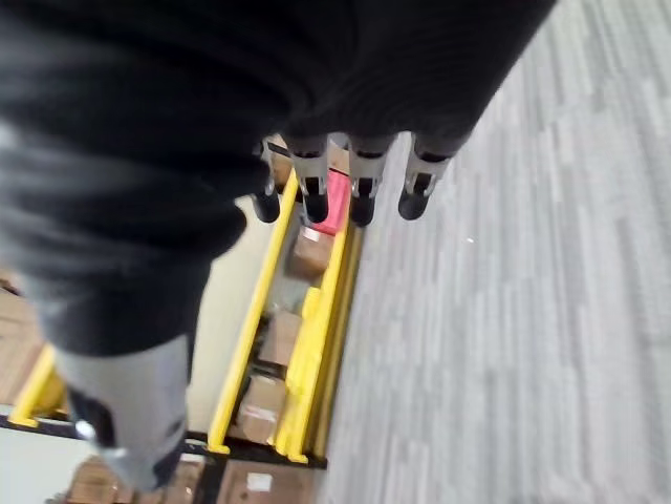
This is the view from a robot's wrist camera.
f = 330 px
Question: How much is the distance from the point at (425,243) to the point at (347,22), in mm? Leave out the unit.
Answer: 1241

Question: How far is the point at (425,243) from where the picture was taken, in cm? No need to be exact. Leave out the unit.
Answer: 124

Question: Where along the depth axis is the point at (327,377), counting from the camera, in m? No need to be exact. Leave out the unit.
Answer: 1.72

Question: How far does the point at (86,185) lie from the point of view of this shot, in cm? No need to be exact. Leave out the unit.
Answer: 6

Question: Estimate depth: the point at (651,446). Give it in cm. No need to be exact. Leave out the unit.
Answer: 47

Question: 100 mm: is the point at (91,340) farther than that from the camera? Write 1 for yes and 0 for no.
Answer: 0

